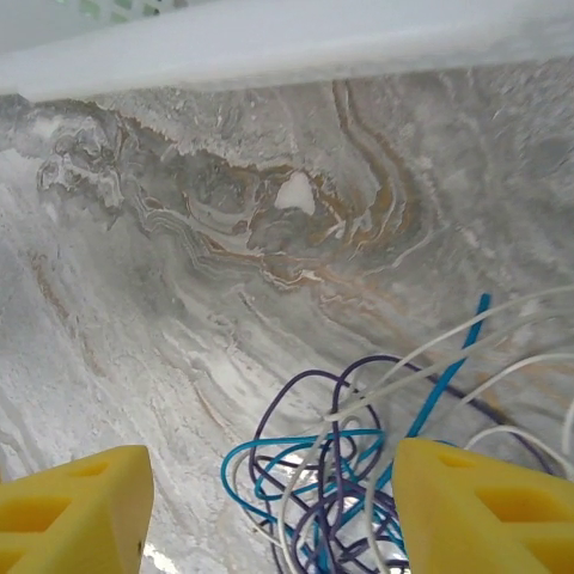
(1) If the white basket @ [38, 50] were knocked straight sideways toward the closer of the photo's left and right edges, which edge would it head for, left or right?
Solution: Left.
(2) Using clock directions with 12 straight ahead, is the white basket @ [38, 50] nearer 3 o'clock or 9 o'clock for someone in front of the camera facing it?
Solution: 3 o'clock.
